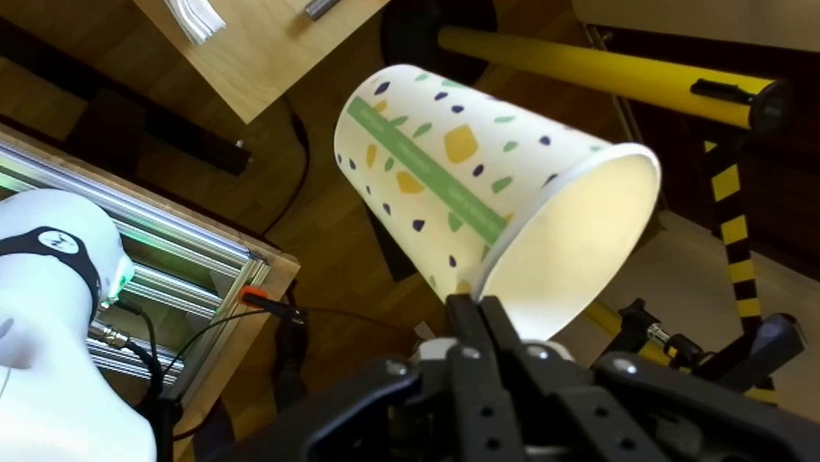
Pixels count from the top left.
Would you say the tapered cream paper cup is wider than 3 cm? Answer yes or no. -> yes
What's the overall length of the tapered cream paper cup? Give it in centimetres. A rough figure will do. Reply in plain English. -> I'd put the tapered cream paper cup at 13 cm.
